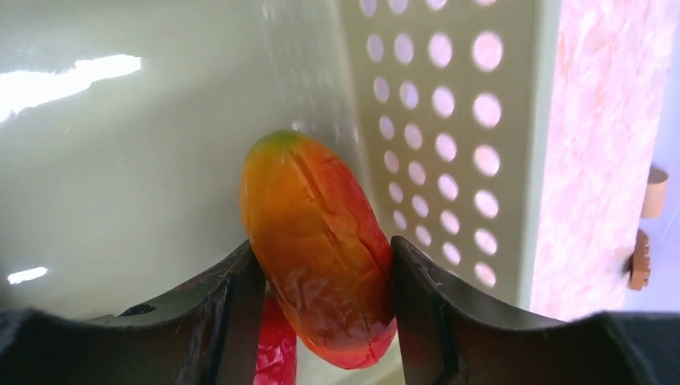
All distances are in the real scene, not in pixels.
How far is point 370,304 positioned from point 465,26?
0.285 feet

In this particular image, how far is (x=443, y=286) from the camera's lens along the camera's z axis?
0.296 ft

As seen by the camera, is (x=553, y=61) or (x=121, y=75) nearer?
(x=121, y=75)

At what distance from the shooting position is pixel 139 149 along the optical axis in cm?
11.6

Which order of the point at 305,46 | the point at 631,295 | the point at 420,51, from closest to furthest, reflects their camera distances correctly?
the point at 420,51
the point at 305,46
the point at 631,295

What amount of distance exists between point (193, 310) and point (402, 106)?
0.296ft

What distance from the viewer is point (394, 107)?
12.6 cm

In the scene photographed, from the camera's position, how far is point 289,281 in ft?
0.372

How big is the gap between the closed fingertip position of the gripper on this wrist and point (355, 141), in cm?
4.6

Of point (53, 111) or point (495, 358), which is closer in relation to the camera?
point (495, 358)

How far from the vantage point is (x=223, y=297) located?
83mm

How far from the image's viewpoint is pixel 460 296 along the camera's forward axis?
8.4 cm

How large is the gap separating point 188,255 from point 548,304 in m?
0.330

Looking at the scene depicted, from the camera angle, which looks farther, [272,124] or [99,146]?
[272,124]

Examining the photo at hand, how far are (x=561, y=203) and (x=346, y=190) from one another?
0.226m

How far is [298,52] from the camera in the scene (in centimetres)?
12.9

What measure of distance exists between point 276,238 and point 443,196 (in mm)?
59

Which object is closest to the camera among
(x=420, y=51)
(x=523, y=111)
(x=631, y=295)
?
(x=523, y=111)

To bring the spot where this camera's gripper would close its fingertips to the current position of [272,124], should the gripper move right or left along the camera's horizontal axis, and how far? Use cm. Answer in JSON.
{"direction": "left", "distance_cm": 2.2}

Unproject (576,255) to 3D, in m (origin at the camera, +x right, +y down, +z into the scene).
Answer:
(0.217, 0.055, 0.314)

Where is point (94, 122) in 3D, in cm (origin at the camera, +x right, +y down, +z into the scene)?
(-7.7, -2.3, 10.8)

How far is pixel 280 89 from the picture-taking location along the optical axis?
0.131m

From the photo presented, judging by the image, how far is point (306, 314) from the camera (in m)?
0.116

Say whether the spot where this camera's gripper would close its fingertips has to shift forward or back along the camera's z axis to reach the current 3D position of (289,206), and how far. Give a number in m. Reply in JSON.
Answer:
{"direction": "back", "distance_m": 0.041}

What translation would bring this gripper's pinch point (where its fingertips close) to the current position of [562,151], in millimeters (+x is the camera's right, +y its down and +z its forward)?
(159, -50, 91)

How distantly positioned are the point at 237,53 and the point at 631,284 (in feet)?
1.584

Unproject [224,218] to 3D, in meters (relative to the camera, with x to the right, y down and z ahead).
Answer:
(-0.047, 0.010, 0.140)
